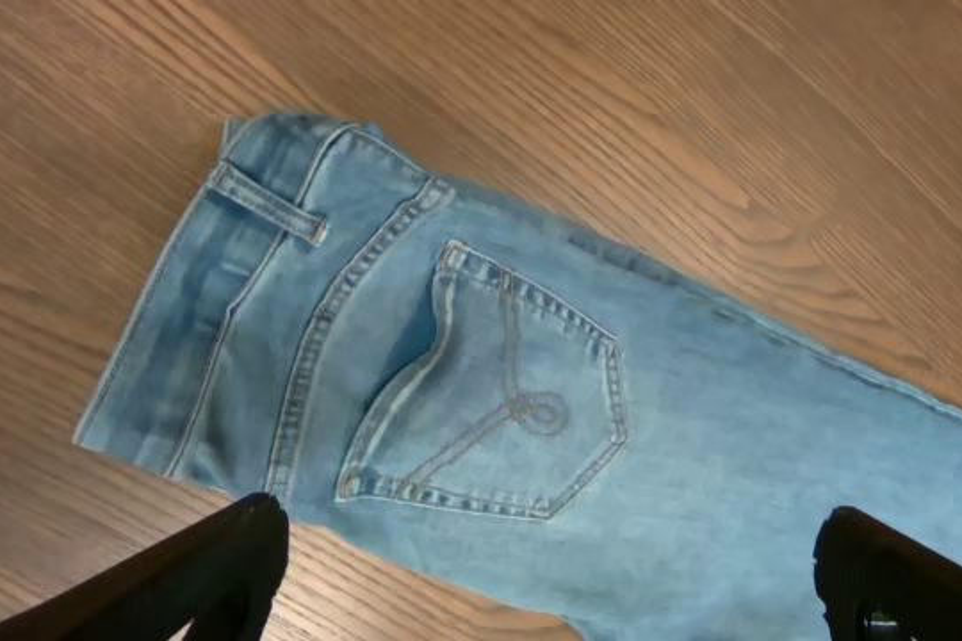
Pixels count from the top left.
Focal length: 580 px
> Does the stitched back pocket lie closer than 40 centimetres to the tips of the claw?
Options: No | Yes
Yes
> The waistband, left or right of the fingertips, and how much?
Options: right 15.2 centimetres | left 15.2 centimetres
left 15.2 centimetres
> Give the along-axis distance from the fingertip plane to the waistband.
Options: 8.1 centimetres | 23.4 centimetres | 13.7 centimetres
23.4 centimetres
